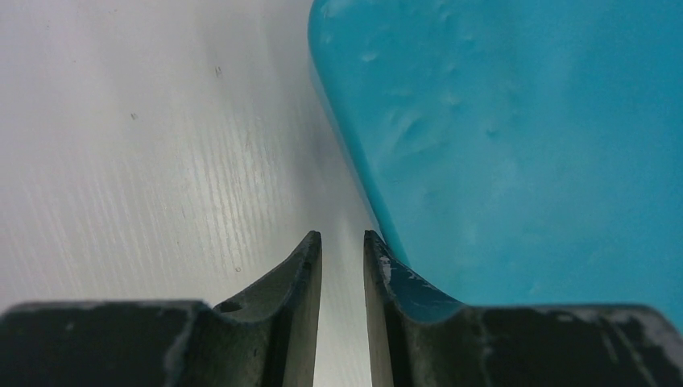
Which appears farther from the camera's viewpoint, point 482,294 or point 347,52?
point 482,294

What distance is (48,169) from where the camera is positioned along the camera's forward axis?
0.156 m

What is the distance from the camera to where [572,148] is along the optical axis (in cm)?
17.6

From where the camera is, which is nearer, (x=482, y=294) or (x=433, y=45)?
(x=433, y=45)

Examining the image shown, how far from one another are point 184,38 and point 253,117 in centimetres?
4.4

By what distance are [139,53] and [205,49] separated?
2.8cm

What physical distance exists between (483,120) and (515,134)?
0.060 ft

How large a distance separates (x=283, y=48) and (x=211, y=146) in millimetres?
56

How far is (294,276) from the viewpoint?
9.4 centimetres

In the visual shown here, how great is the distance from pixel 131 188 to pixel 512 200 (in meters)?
0.186

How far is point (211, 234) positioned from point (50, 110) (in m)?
0.087

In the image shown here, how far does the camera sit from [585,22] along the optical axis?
0.537 ft

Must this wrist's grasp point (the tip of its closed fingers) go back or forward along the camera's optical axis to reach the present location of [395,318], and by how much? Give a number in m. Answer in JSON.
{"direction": "back", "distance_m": 0.086}

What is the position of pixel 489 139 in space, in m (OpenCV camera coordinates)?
(0.070, -0.027, 0.170)

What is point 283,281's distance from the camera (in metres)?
0.091

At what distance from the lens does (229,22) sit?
15.3cm

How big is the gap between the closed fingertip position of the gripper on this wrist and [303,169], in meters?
0.042

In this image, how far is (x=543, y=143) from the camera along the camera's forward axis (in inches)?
6.86

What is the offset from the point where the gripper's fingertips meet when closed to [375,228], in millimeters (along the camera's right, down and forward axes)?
(17, -1, 32)

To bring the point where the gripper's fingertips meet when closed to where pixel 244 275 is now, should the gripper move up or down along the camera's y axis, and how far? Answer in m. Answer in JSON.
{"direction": "down", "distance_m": 0.022}

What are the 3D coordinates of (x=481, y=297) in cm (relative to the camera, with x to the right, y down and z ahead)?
(7.0, 5.4, 18.1)

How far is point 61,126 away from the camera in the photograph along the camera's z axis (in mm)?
153

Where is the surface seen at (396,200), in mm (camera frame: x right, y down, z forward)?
(24, 3, 170)

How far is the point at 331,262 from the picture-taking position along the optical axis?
182mm
